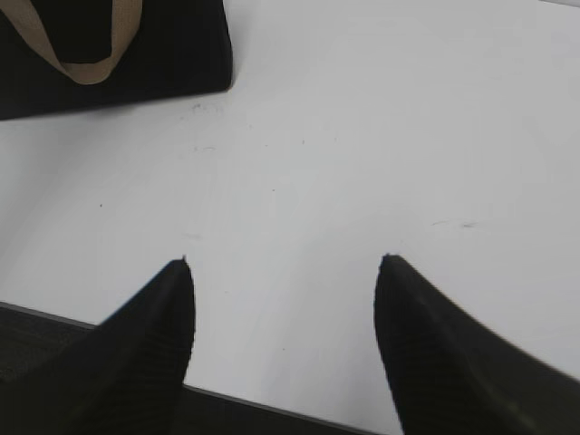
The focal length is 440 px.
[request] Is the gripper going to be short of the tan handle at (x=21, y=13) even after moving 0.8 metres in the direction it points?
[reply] no
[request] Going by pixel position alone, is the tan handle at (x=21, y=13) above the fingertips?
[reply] yes
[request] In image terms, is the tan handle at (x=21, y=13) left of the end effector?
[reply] yes
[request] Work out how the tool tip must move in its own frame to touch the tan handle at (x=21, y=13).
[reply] 0.216 metres left, 0.062 metres up and 0.312 metres forward
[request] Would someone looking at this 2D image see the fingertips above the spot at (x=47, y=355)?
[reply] yes
